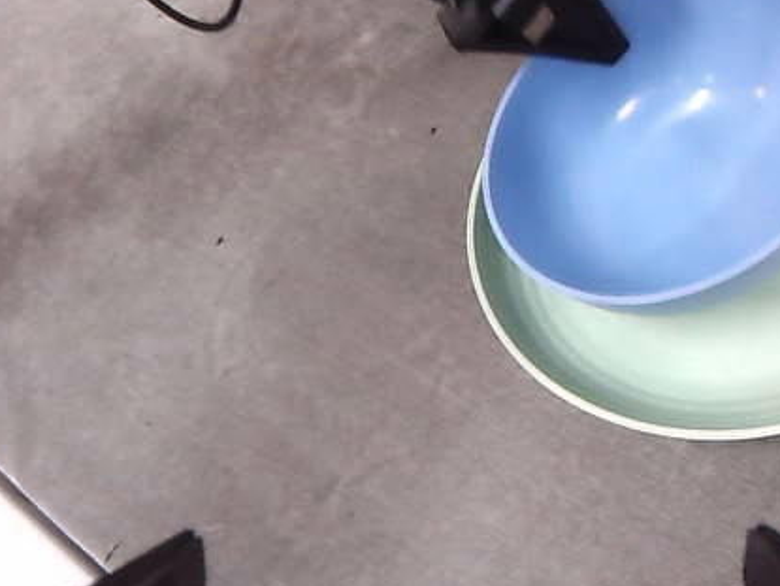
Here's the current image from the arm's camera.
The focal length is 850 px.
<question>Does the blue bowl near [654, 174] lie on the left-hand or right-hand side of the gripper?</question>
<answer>Right</answer>
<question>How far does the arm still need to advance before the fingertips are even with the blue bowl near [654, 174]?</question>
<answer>Around 250 mm</answer>
